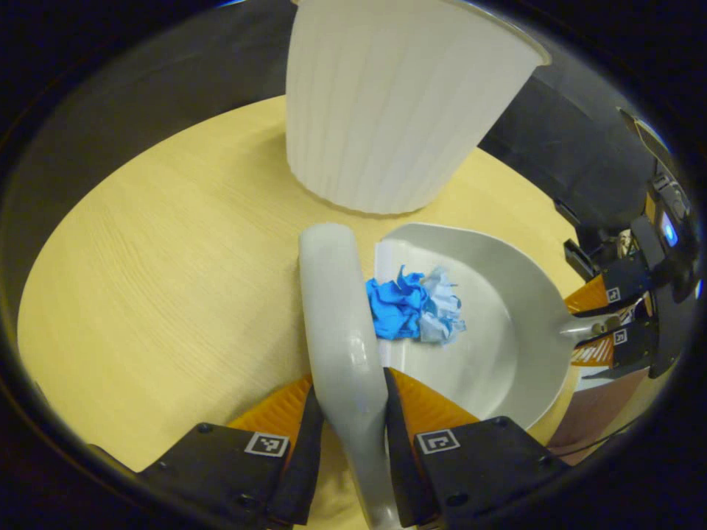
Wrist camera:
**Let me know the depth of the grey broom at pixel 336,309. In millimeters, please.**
128 millimeters

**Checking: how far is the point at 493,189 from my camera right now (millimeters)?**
353 millimeters

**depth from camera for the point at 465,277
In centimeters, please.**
23.5 centimeters

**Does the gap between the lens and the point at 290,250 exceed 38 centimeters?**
no

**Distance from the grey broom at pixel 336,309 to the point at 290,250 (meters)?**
0.111 meters

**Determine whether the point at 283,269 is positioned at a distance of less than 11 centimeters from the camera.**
no

